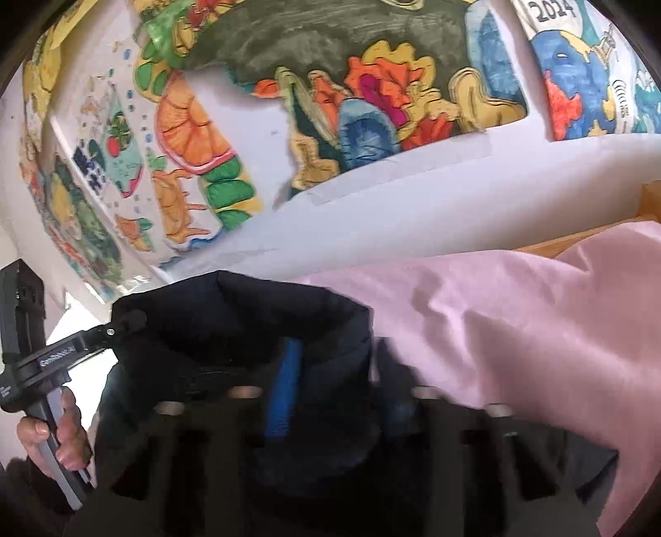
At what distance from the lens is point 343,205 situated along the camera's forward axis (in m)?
0.24

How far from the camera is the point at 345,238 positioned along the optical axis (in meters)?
0.26

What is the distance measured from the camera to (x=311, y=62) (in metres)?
0.14

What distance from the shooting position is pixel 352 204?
0.24 meters

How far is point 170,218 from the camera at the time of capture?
26.6 centimetres

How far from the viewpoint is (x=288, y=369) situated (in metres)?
0.09

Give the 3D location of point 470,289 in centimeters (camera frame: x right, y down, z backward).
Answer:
(10.2, 0.8, -16.8)

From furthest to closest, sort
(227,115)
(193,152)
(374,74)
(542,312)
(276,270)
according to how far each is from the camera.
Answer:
(276,270) → (193,152) → (227,115) → (374,74) → (542,312)

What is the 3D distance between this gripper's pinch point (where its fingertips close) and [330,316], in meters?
0.02

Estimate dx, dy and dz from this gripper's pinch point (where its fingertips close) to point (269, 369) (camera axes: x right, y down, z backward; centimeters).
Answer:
(-2.5, -0.2, 4.1)

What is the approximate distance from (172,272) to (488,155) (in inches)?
17.51

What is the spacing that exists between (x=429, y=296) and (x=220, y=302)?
15.6 cm

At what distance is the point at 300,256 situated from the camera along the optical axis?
28.9 centimetres

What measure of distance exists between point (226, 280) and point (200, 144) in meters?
0.15

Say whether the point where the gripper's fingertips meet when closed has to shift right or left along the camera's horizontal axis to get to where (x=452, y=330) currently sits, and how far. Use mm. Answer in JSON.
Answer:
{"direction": "right", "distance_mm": 82}

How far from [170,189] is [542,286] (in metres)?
0.37

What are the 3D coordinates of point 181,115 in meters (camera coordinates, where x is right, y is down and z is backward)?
(-0.149, -0.161, -0.179)

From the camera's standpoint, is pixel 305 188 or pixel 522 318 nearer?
pixel 522 318

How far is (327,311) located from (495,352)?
0.11 meters

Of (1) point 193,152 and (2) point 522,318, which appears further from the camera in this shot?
(1) point 193,152

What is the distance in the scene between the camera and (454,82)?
13.7 cm

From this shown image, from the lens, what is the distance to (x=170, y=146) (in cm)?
20.3

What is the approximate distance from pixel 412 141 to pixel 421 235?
97 mm

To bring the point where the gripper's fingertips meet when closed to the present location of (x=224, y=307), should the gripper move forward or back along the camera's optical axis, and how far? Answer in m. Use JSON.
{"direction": "forward", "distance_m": 0.041}

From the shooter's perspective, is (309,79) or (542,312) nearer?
(542,312)

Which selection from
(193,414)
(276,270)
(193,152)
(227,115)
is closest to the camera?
(193,414)

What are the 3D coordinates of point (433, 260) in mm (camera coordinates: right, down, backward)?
(85, -15, -202)
